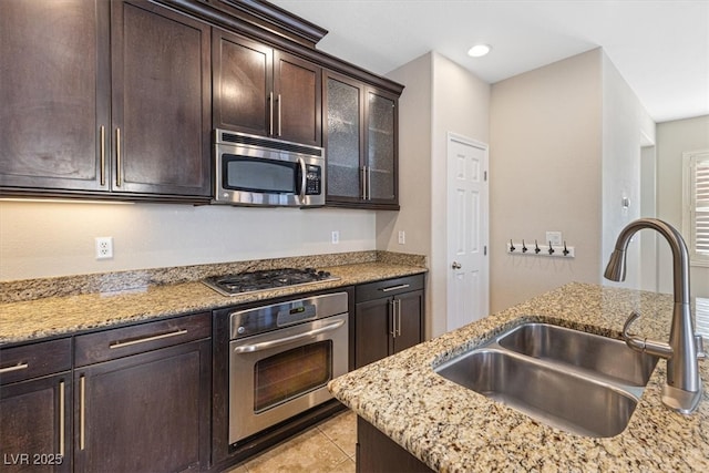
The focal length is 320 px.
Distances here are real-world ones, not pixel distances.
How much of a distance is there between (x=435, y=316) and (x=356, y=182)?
1286mm

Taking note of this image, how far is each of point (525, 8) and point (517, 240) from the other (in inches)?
72.7

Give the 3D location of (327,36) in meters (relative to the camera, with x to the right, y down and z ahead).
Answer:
(-0.20, -1.48, 2.38)

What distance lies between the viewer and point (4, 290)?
5.01 feet

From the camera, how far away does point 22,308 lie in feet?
4.74

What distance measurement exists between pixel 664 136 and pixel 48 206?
657cm

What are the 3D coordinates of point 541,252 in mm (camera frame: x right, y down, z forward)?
(1667, 138, 2891)

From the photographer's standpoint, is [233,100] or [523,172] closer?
[233,100]

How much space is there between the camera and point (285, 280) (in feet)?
6.60

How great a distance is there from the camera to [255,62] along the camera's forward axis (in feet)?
6.59

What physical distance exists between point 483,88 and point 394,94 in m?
0.97

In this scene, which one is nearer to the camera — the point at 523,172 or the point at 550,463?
the point at 550,463

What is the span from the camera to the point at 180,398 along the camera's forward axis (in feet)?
4.90

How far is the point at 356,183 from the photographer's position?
2.60 meters

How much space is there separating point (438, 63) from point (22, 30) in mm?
2517

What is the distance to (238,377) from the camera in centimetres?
166

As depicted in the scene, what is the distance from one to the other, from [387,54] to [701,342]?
263cm

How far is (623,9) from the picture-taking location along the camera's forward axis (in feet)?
6.98

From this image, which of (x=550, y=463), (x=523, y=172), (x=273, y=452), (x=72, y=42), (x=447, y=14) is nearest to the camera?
(x=550, y=463)

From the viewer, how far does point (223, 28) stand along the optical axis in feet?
6.18

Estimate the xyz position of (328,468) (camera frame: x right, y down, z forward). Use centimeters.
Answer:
(-14, 123, 172)

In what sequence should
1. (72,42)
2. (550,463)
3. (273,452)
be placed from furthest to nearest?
1. (273,452)
2. (72,42)
3. (550,463)

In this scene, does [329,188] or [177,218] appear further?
[329,188]
